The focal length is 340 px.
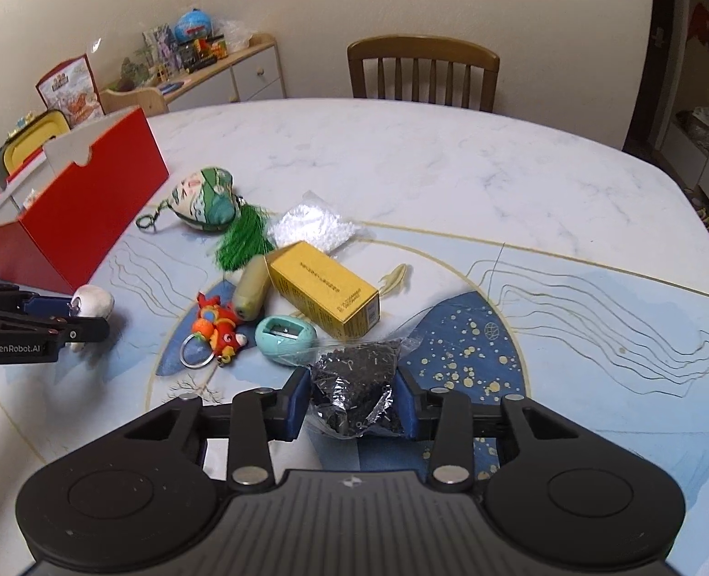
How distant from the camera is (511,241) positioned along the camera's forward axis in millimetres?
262

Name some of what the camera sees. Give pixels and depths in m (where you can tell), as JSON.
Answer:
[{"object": "red-orange keyring toy", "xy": [215, 329]}, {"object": "yellow carton", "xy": [325, 290], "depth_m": 0.202}, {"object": "wooden chair", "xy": [425, 48], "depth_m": 0.796}, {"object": "green tasselled pouch", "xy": [206, 203], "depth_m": 0.277}, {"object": "olive cylinder", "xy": [252, 290], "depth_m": 0.217}, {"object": "teal sharpener", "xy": [286, 338], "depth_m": 0.197}]

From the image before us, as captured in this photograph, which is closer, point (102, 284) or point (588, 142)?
point (102, 284)

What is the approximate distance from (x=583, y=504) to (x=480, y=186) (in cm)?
31.5

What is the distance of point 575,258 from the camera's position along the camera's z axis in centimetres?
24.5

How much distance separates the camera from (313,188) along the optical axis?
32.7 centimetres

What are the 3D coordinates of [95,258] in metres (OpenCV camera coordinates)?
(-0.270, -0.032, 0.282)

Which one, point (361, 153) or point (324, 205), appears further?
point (361, 153)

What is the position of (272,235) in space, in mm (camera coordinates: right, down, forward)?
(-66, -43, 272)

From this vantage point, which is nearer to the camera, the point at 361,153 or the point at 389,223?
the point at 389,223

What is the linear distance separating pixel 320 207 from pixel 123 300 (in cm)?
19.5

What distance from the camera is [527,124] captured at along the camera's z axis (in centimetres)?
40.9

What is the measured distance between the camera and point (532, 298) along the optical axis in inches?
8.78

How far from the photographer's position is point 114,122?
32.2 cm

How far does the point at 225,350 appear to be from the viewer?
203 millimetres

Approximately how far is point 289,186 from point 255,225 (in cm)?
7.2

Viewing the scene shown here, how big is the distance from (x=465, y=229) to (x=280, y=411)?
231 mm

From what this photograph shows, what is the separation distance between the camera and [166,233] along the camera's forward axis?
0.307 meters
